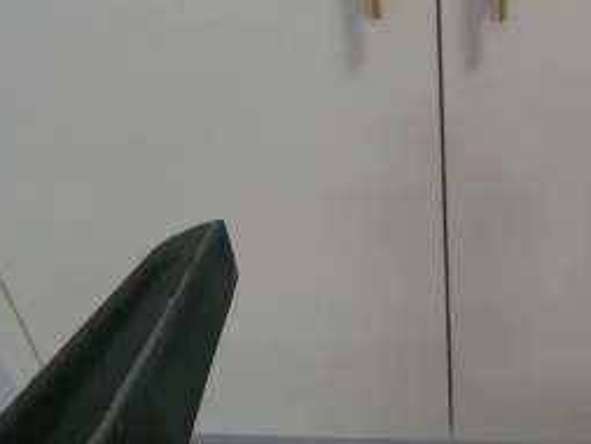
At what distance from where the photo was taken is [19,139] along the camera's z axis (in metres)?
0.635

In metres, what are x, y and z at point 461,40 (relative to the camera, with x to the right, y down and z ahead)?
(0.111, -0.122, 0.511)

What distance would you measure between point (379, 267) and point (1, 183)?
0.303m

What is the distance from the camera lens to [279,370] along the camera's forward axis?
2.388 ft

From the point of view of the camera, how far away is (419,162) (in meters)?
0.571

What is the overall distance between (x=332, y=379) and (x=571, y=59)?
14.70 inches

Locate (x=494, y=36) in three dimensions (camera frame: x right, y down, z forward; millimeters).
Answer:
(132, -124, 504)

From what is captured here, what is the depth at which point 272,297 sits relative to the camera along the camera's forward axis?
2.221 ft

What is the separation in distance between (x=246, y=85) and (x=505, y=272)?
25.0 cm

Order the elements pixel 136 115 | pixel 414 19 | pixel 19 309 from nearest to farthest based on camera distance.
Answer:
1. pixel 414 19
2. pixel 136 115
3. pixel 19 309

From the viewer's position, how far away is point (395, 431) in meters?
0.748

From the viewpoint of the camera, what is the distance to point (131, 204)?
0.648 m

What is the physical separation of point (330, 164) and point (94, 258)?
0.749ft

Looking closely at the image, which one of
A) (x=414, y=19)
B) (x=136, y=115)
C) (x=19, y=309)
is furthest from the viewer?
(x=19, y=309)

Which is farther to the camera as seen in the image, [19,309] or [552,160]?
[19,309]

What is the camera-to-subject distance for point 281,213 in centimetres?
62.4

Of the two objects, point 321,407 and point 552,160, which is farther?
point 321,407

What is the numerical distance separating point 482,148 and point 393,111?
70 millimetres

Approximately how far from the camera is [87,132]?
617 millimetres

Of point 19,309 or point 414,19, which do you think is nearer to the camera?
point 414,19

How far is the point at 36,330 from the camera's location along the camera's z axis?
754mm

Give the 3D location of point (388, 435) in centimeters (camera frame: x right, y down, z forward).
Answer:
(9.3, 21.5, 75.4)

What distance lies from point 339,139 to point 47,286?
0.307m
